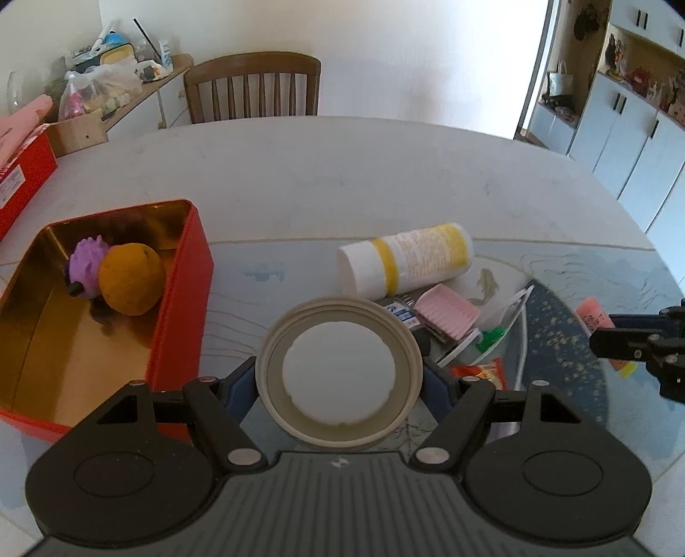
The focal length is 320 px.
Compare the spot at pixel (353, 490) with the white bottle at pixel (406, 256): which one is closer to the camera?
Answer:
the spot at pixel (353, 490)
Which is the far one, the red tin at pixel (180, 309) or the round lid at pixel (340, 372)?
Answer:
the red tin
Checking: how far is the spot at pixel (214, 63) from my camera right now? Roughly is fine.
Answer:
78 centimetres
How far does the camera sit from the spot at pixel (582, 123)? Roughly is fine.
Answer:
168 centimetres
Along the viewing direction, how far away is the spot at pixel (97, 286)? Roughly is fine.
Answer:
20 centimetres
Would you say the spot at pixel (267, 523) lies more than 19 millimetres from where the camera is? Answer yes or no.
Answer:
yes
